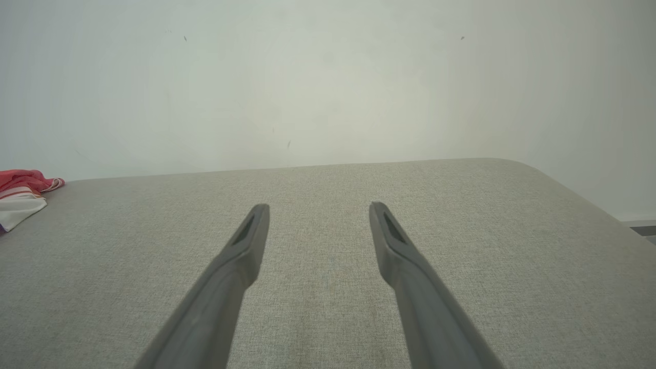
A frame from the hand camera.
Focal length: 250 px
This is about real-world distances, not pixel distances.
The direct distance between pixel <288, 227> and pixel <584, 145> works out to 29 inches.
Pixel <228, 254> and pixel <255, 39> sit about 23 inches from each other.
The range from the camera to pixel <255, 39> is 20 inches.
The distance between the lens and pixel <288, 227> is 12 inches.
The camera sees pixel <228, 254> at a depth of 3 inches.
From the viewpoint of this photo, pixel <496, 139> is 23 inches away.
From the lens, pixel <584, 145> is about 23 inches away.
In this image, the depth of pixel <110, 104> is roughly 23 inches.
